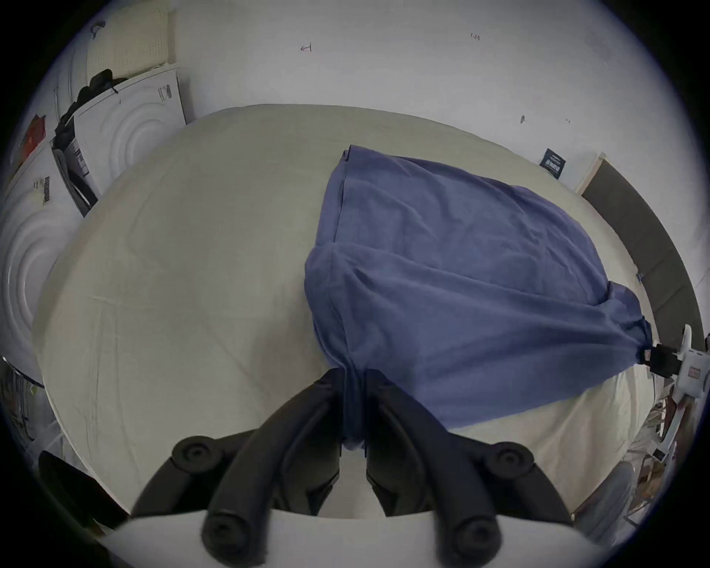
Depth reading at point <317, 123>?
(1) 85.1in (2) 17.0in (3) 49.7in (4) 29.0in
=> 2
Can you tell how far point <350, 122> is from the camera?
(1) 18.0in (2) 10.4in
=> 1
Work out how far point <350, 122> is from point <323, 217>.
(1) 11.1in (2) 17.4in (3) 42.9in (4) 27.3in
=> 2
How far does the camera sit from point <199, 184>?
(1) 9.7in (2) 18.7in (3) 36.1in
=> 1
